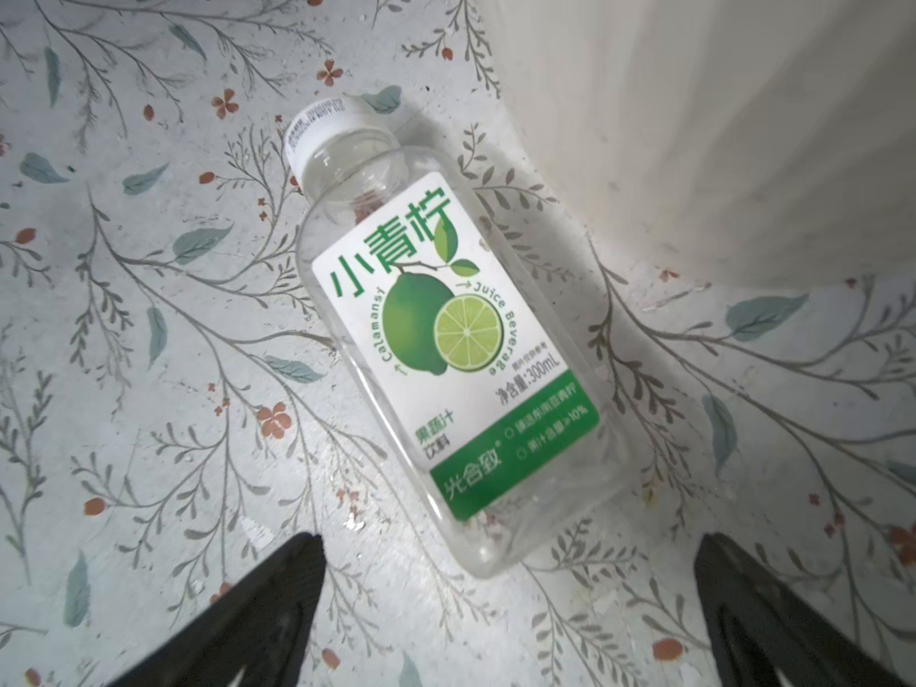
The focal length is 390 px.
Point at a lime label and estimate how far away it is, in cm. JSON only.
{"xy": [464, 361], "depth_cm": 12.1}
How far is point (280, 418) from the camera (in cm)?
16.7
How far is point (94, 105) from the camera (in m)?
0.198
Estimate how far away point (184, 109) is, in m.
0.191
